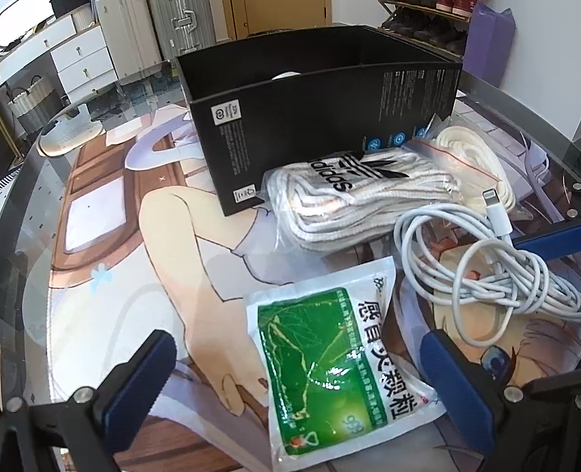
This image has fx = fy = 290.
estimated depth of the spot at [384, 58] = 0.215 meters
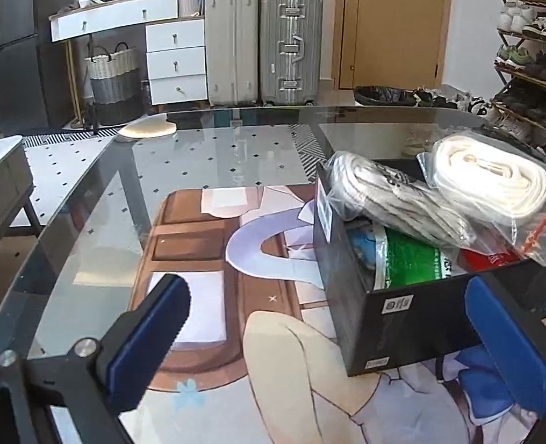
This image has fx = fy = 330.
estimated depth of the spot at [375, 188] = 0.163 meters
